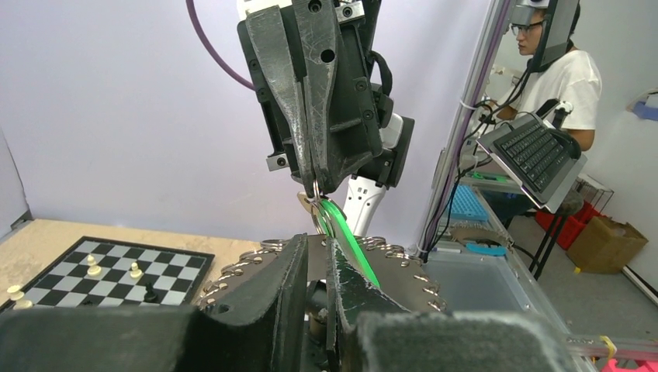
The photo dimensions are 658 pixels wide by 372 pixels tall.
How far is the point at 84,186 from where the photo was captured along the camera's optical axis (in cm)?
83.5

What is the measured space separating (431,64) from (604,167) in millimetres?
2586

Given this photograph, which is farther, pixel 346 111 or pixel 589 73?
pixel 589 73

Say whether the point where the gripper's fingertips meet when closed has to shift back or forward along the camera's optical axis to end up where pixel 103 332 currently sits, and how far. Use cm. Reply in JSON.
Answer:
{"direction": "back", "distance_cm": 11.7}

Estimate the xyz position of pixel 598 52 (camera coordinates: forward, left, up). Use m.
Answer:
(2.206, -1.771, 0.915)

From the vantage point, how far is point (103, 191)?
84.4cm

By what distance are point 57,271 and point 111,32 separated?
502 millimetres

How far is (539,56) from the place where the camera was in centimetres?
48.1

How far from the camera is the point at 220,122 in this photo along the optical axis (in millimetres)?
755

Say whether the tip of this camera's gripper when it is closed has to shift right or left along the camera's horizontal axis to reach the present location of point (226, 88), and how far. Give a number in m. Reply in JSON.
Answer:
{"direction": "left", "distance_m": 0.226}

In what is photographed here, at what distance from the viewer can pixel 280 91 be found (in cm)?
17.6

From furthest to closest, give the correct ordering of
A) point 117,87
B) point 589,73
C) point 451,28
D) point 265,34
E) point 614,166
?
point 614,166 → point 589,73 → point 117,87 → point 451,28 → point 265,34

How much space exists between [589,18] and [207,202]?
2584mm

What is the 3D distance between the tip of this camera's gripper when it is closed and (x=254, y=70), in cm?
11.8

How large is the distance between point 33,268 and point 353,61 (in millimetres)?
858

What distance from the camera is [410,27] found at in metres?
0.641

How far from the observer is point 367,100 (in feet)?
0.682

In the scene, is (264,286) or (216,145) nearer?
(264,286)

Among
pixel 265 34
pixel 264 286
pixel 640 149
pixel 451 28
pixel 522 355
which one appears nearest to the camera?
pixel 522 355

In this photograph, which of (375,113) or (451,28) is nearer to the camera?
(375,113)

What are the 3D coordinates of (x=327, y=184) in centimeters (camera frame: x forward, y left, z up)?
(14.2, 0.3, 0.2)

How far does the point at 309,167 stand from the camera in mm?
144

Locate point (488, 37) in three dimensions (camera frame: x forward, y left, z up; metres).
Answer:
(0.624, -0.292, 0.286)

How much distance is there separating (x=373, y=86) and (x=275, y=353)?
0.318 m

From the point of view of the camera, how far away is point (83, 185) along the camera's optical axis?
32.89 inches

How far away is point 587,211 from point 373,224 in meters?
2.306

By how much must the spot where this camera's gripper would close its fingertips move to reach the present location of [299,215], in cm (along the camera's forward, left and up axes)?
(72.8, 8.2, -4.4)
